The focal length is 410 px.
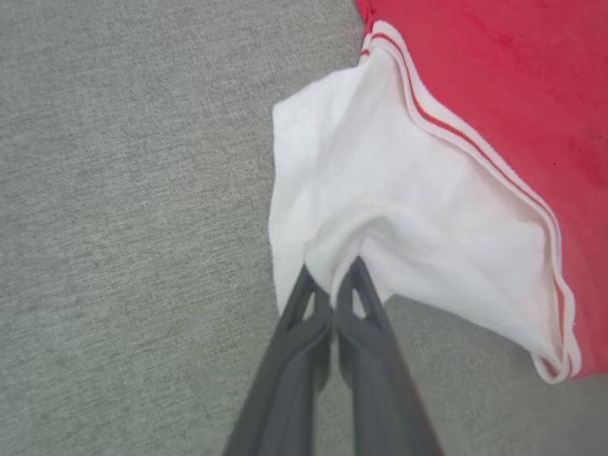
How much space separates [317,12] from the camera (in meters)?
0.183

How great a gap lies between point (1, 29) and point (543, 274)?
24.1 centimetres

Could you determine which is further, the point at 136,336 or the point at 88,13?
the point at 88,13

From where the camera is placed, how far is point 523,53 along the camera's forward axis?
0.182 m

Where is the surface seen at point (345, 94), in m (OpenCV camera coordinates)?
(0.017, -0.053, 0.164)

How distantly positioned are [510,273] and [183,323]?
0.409 ft

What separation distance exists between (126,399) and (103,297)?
36 millimetres

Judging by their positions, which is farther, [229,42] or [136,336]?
[229,42]

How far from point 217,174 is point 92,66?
0.067 meters

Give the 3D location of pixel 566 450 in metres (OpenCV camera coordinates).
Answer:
(0.114, 0.098, 0.162)

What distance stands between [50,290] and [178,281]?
0.141 ft

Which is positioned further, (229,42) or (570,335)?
(229,42)

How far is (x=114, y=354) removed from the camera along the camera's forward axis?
5.83 inches

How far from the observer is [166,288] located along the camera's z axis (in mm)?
153

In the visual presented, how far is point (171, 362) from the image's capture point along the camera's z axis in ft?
0.487

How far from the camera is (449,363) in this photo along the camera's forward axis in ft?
0.509

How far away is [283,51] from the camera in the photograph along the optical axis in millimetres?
177

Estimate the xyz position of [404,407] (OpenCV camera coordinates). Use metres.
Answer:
(0.016, 0.028, 0.062)

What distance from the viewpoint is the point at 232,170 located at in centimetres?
16.3

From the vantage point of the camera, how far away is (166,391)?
14.7 cm

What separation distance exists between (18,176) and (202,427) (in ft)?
0.370
